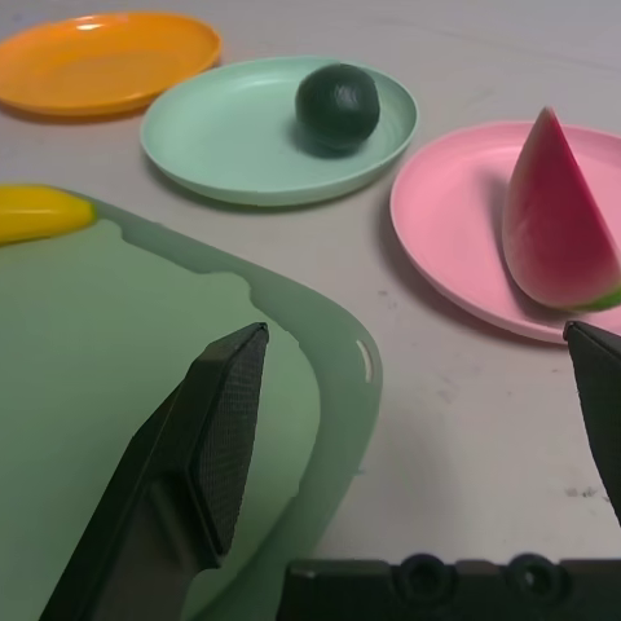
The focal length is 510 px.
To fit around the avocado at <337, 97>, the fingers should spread 0.058 meters.
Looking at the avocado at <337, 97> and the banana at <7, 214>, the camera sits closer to the banana.
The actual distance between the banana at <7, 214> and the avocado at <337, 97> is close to 0.209 meters.
